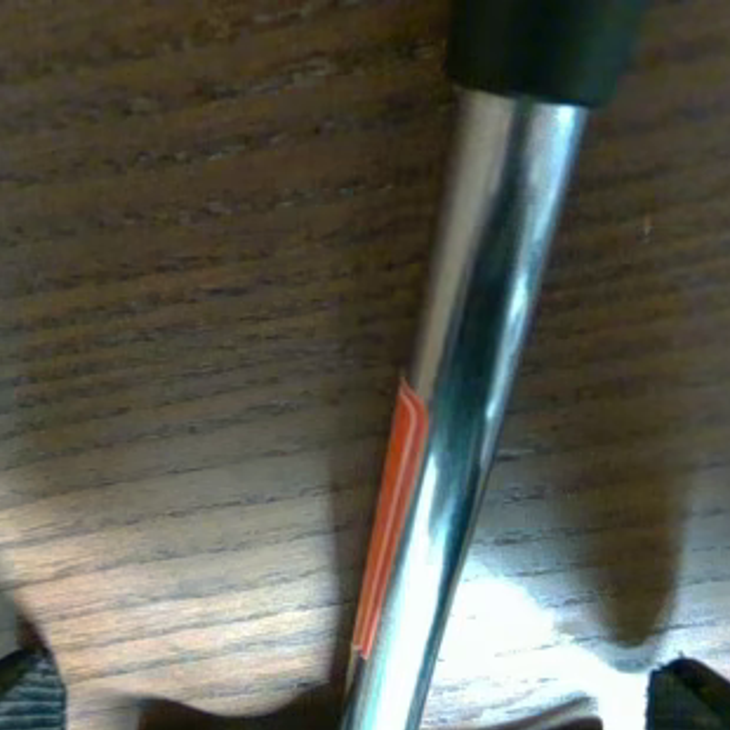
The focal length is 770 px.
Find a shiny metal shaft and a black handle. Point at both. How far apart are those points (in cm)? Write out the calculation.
Shiny metal shaft: at (519, 133), depth: about 5.6 cm
Black handle: at (533, 48), depth: about 5.2 cm
Difference across the image: about 0.4 cm
Depth difference = 5.6 - 5.2 = 0.4 cm
Straight-line distance = sqrt(difference across the image^2 + depth difference^2) = sqrt(0.4^2 + 0.4^2) = 0.6 cm
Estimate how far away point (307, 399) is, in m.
0.076
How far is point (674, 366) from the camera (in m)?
0.077
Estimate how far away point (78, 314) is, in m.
0.070
